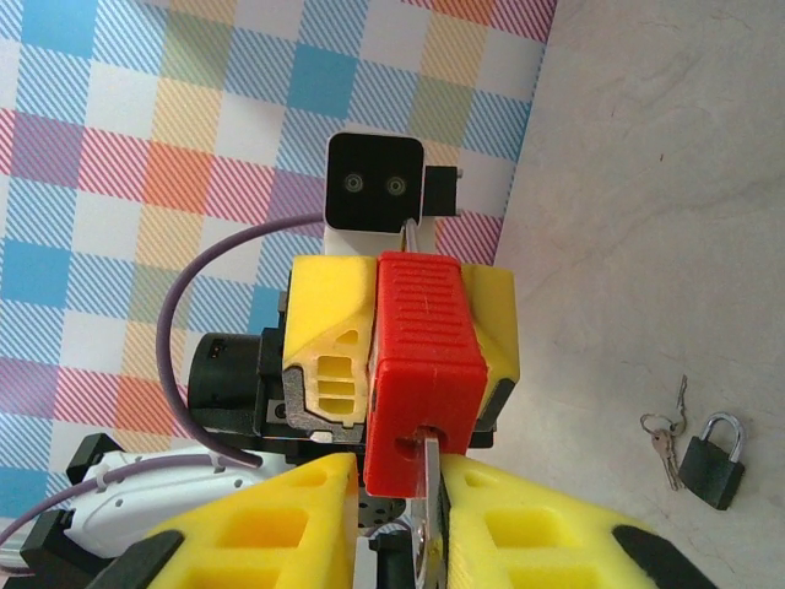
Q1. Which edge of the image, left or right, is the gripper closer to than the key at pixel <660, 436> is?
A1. left

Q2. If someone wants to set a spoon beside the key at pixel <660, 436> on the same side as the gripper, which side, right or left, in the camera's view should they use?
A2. left

